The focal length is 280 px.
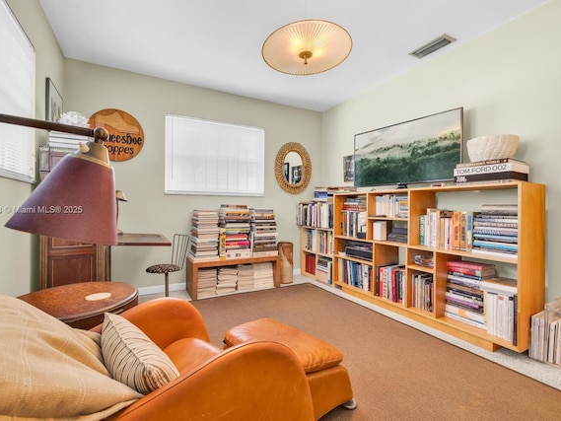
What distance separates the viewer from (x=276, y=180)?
423 cm

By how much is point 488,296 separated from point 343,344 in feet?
3.83

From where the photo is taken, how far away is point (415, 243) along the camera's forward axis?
282cm

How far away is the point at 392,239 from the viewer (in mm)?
3035

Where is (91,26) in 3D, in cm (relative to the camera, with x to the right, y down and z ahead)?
(-167, -162, 245)

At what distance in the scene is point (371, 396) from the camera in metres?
1.62

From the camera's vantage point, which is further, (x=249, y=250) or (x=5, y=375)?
(x=249, y=250)

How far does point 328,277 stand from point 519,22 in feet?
10.3

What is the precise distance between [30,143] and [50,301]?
129cm

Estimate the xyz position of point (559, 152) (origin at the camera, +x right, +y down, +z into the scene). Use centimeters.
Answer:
(207, -43, 216)

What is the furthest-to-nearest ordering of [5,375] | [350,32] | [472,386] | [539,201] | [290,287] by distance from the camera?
[290,287]
[350,32]
[539,201]
[472,386]
[5,375]

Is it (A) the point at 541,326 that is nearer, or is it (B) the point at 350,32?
(A) the point at 541,326

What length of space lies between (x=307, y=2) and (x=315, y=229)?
276 cm

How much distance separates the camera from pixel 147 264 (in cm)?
336

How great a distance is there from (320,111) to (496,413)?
4.09 m

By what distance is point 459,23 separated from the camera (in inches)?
96.0

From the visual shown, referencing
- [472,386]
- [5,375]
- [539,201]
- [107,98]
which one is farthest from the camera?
[107,98]

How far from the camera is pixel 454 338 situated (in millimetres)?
2363

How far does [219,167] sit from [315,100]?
5.50 ft

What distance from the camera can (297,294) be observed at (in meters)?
3.46

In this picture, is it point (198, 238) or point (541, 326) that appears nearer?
point (541, 326)

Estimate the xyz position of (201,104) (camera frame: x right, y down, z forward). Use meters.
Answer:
(-1.03, -1.38, 3.64)

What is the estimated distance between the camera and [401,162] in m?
3.20
